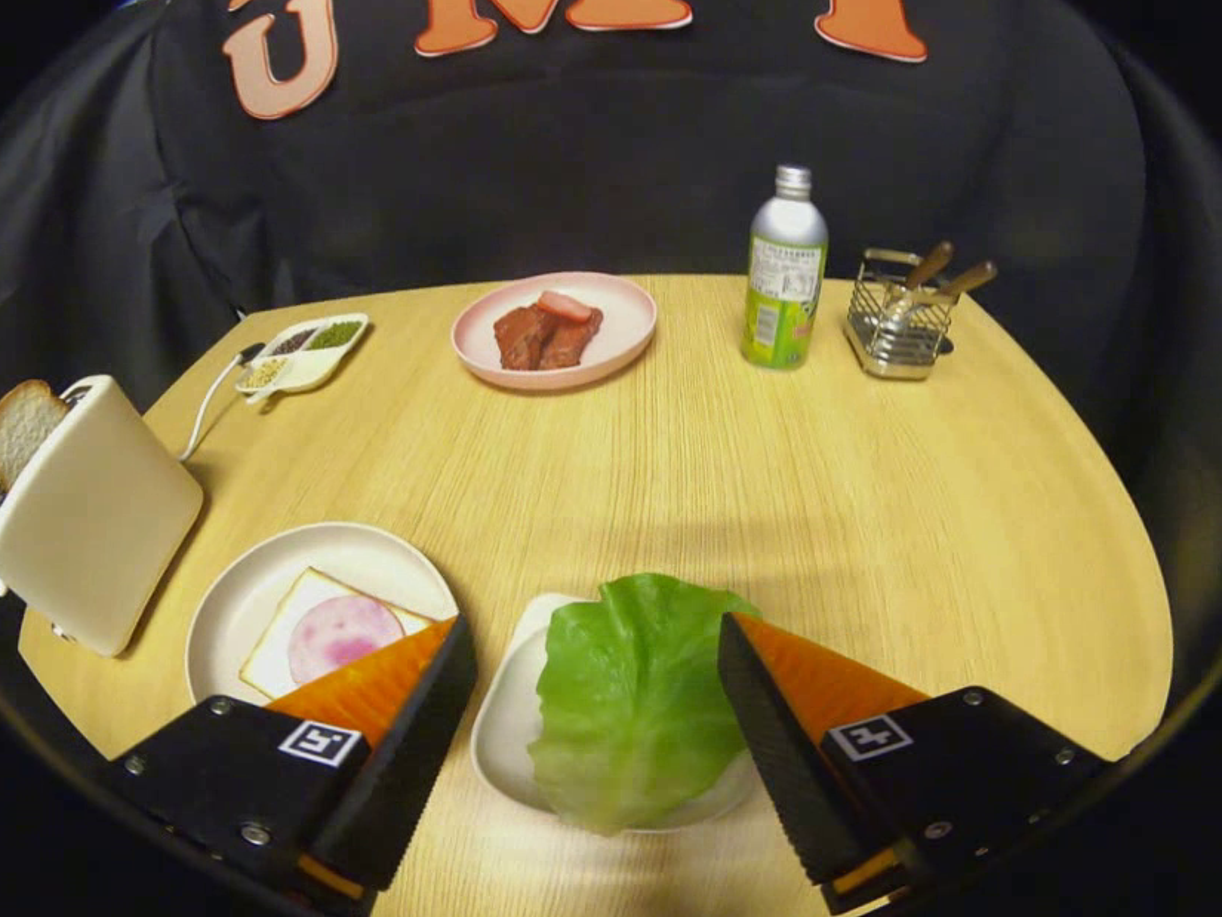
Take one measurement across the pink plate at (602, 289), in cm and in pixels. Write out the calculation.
Actual span ≈ 20.8 cm
Opposite edges: (455, 348), (656, 315)
Span in the image = sqrt((656 - 455)^2 + (348 - 315)^2) = 204 px
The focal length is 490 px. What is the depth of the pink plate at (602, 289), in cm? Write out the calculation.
Depth = focal length * actual span / span in the image = 490 * 20.8 / 204 = 50.0 cm
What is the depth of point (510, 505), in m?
0.33
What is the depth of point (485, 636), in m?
0.25
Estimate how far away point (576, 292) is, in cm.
54.8
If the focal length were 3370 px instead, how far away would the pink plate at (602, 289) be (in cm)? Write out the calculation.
Depth = focal length * actual span / span in the image = 3370 * 20.8 / 204 = 343.6 cm
